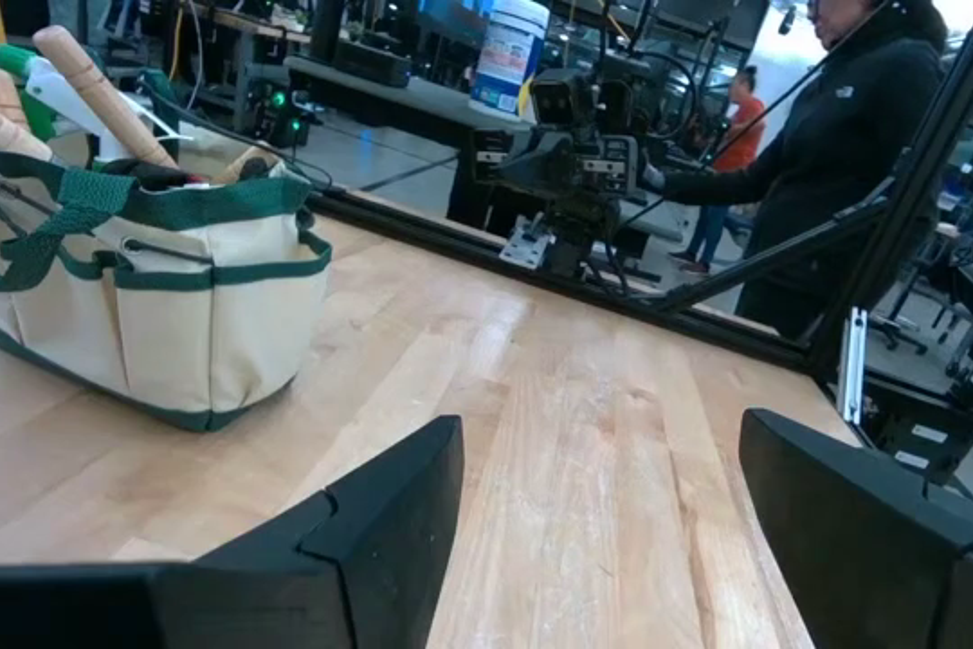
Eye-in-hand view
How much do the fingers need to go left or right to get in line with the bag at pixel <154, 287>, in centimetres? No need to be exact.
left: 20
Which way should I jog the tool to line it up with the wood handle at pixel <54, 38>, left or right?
left
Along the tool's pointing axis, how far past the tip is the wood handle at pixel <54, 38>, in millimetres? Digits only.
224
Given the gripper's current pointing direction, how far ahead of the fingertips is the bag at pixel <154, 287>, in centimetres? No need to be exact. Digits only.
17
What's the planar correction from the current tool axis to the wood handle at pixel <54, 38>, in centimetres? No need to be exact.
left: 26 and up: 9
